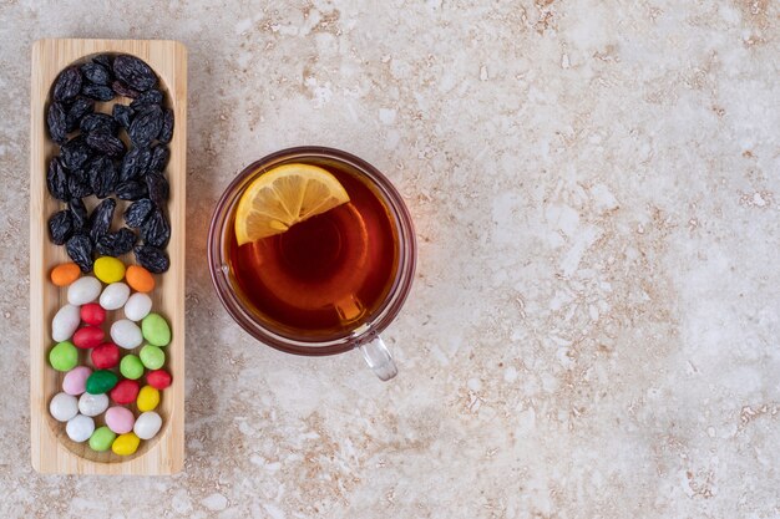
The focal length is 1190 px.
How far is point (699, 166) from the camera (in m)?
0.569
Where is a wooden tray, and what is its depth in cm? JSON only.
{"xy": [49, 257], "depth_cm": 53.8}
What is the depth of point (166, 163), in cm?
53.8
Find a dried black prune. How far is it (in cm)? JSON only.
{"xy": [101, 219], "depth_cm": 53.5}
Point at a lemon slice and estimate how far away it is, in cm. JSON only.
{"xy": [285, 201], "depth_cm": 50.9}
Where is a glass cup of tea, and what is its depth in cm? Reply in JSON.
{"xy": [313, 253], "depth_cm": 52.1}
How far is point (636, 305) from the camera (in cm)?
56.8
